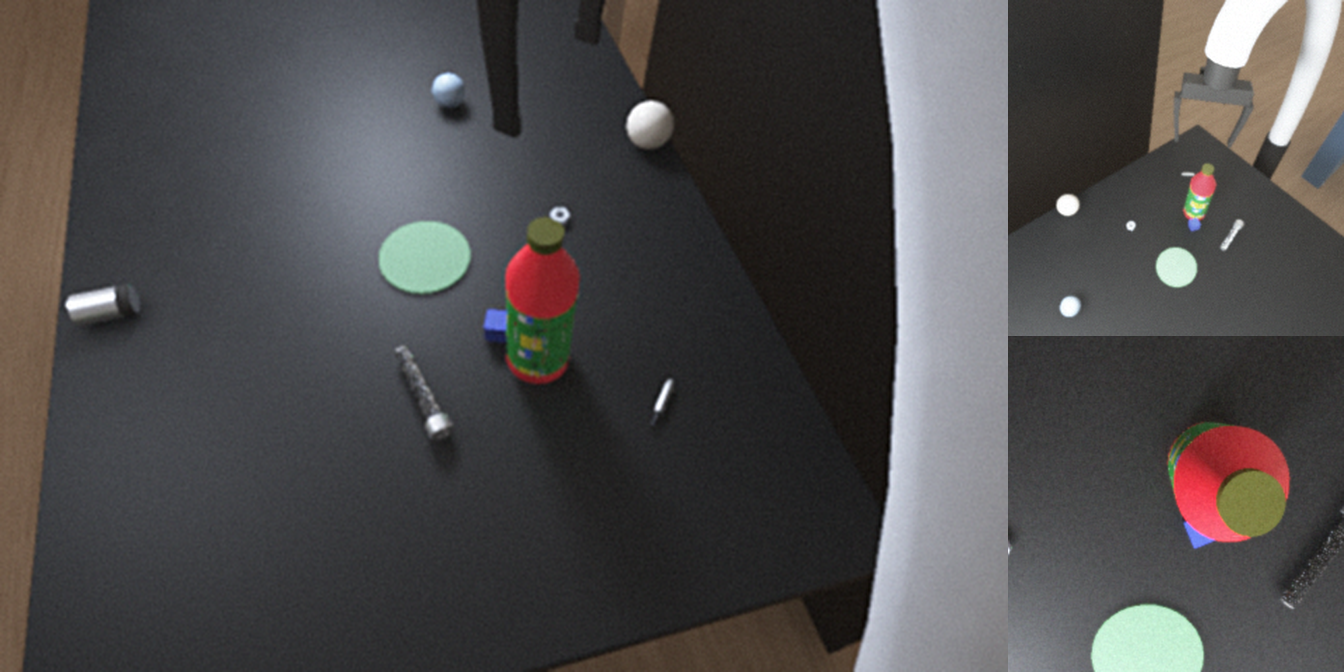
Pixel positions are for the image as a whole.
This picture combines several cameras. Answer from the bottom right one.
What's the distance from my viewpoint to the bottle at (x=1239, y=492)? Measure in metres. 0.228 m.
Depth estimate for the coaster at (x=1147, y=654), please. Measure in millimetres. Approximately 446 mm.
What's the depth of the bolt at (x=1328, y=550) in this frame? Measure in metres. It's about 0.421 m away.
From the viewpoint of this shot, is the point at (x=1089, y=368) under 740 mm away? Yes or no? Yes.
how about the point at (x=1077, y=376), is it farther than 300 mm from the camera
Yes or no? Yes.
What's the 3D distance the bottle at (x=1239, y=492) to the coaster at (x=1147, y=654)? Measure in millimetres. I'd say 267 mm.
